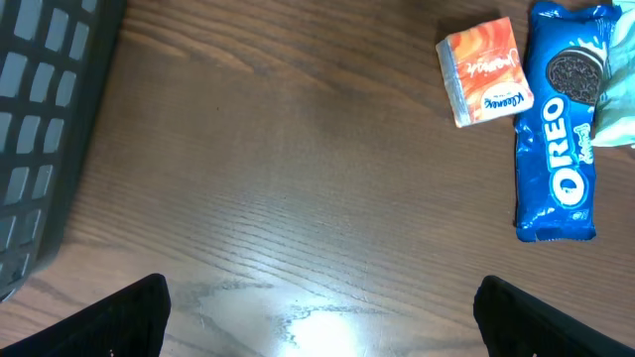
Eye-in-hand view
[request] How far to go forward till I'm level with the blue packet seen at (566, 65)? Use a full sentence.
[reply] For the fingertips to be even with the blue packet seen at (566, 65), the arm must advance 18.6 centimetres.
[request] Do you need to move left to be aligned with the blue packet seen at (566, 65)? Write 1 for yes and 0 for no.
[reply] 0
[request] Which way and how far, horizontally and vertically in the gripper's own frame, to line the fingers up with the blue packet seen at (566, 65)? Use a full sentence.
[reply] To center the blue packet seen at (566, 65) on the tool axis, the gripper moves 18.7 centimetres to the right and 4.3 centimetres up.
